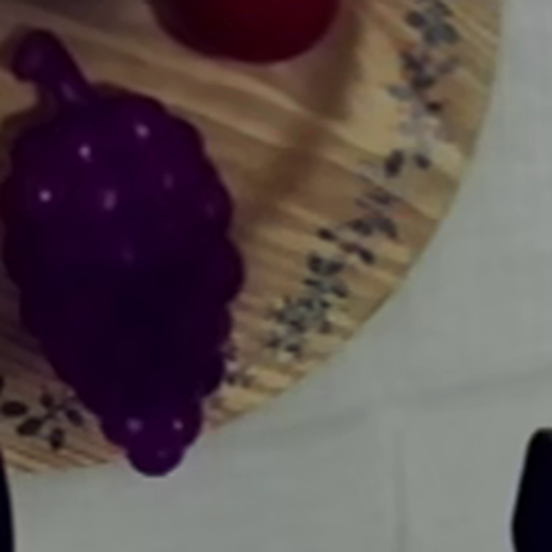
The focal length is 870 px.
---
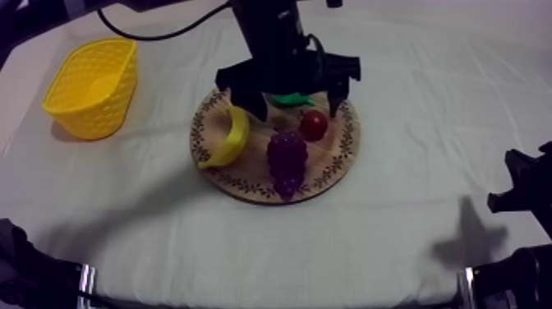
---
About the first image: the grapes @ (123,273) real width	0.067 m
